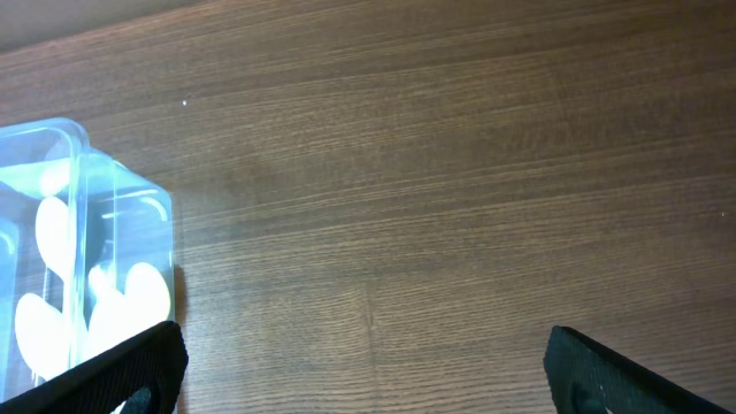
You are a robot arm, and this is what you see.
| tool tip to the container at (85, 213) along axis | 16.3 centimetres |
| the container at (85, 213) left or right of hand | Left |
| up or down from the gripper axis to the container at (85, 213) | Down |
